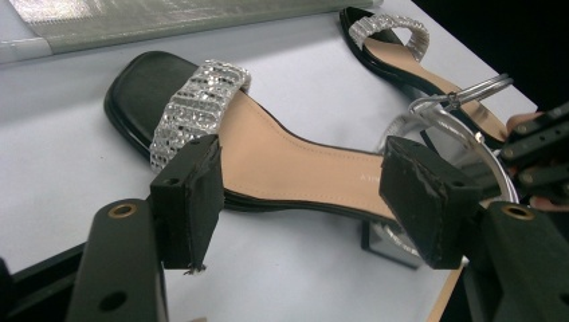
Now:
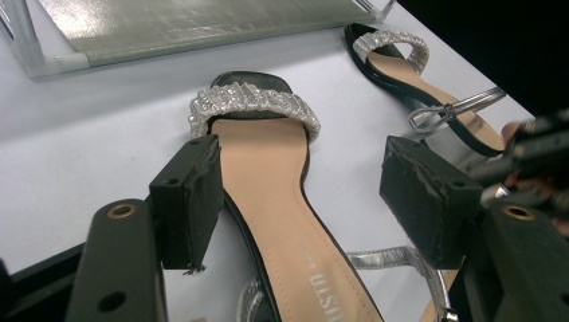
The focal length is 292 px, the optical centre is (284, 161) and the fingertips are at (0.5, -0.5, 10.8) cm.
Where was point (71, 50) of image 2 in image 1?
[30, 34]
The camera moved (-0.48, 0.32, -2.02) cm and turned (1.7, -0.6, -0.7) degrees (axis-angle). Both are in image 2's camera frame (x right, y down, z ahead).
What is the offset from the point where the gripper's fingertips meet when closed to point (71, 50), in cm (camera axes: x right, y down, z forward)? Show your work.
Same point in image 1: (30, 34)
Lens distortion: small
With the camera's turn undone = (30, 34) rotated by (-1.7, 0.6, 0.7) degrees = (40, 42)
Shift in x = 40 − 71 = -31 px
Pixels from centre = 40 − 284 = -244 px
Depth = (focal length × move right − pixels from centre × move ahead) ÷ shift = (292 × (-0.48) − (-244) × (-2.02)) ÷ (-31) = (-140.16 − 492.88) ÷ (-31) = -633.04 ÷ (-31) = 20.4 cm
Right of the camera = (x − centre x) × depth ÷ focal length = (71 − 284) × 20.4 ÷ 292 = -14.9 cm
Down from the camera = (y − centre y) × depth ÷ focal length = (50 − 161) × 20.4 ÷ 292 = -7.8 cm
From the fingertips = (right, down, depth) − fingertips = (-14.9, -7.8, 20.4) − (0.5, -0.5, 10.8) = (-15.4, -7.3, 9.6) cm
Between the fingers? no
